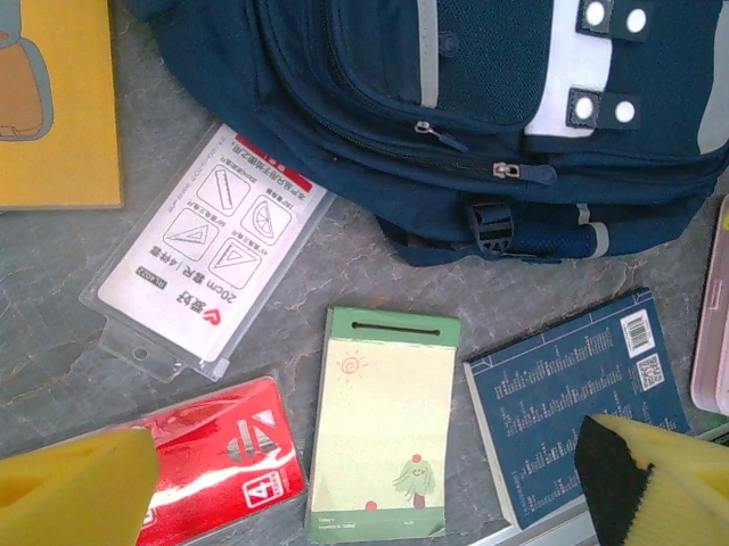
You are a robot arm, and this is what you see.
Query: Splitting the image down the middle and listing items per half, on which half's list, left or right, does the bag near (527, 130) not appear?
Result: left
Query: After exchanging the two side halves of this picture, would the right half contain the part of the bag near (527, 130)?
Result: no
